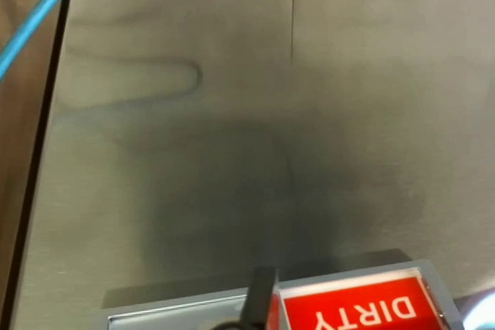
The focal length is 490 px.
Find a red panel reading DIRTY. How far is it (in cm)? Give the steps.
Location: (360, 317)
Opposite edges: (291, 329), (431, 306)
Size in the image = sqrt((431 - 291)^2 + (329 - 306)^2) = 142 px
Actual size ≈ 7.4 cm
Distance from the camera = focal length * actual size / size in the image = 490 * 7.4 / 142 = 25.5 cm
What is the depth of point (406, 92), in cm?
40.5
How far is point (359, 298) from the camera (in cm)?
25.7
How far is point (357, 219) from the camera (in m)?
0.304
